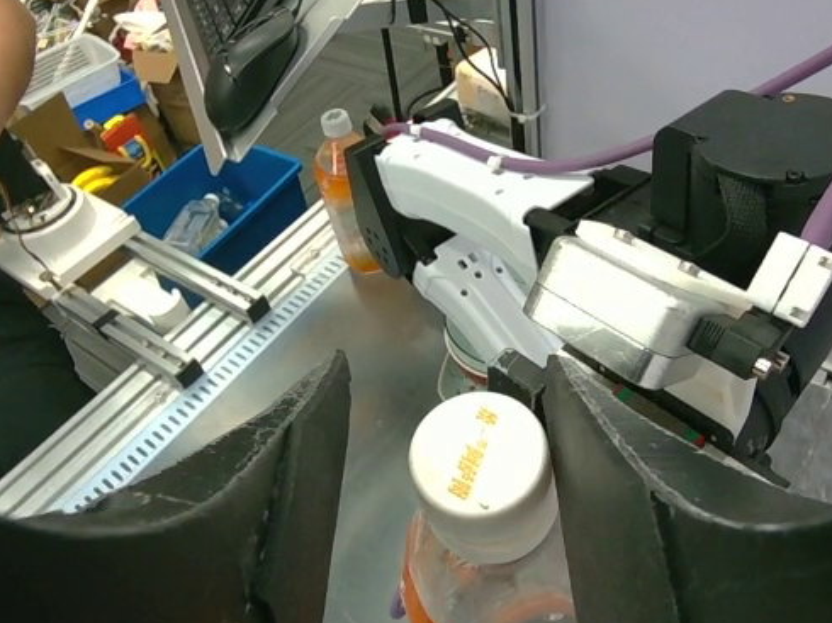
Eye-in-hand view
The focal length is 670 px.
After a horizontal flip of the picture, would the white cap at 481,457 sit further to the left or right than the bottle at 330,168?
left
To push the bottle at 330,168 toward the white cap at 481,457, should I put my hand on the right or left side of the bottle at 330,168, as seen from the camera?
left
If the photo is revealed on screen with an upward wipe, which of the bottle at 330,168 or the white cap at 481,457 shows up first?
the white cap
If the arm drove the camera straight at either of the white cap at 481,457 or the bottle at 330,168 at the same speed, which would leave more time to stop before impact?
the bottle
